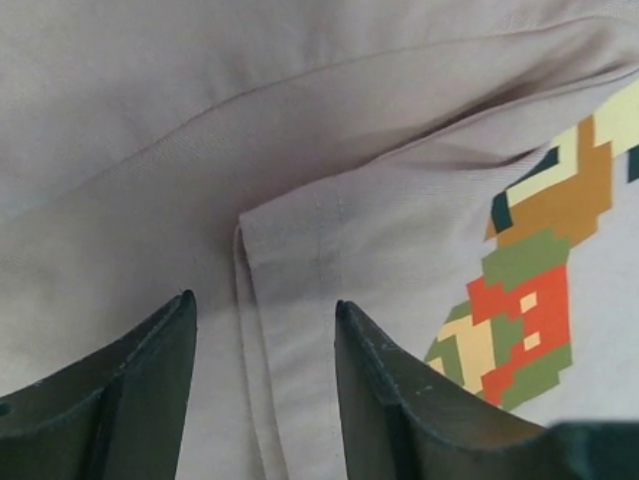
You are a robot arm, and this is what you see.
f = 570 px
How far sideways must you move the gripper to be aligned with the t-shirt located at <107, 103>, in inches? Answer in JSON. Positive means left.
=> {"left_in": 1.3}
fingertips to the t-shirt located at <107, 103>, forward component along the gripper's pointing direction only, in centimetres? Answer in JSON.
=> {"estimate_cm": 1.9}
